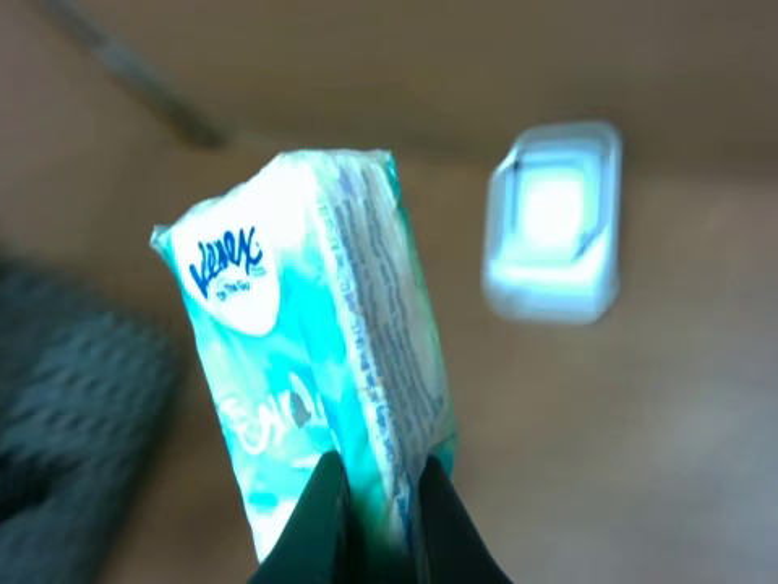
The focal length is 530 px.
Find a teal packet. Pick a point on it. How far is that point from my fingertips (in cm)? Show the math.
Where the fingertips would meet: at (396, 483), depth: about 9.5 cm
Teal packet: at (289, 253), depth: about 8.1 cm
Ahead = object depth - fingertip depth = 8.1 - 9.5 = -1.4 cm
Right of the fingertips: about -1.6 cm
Down from the fingertips: about -4.0 cm
Straight-line distance = sqrt(ahead^2 + right^2 + down^2) = sqrt((-1.4)^2 + (-1.6)^2 + (-4.0)^2) = 4.5 cm
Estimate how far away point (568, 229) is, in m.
0.40
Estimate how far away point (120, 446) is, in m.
0.53
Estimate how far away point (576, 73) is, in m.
0.41
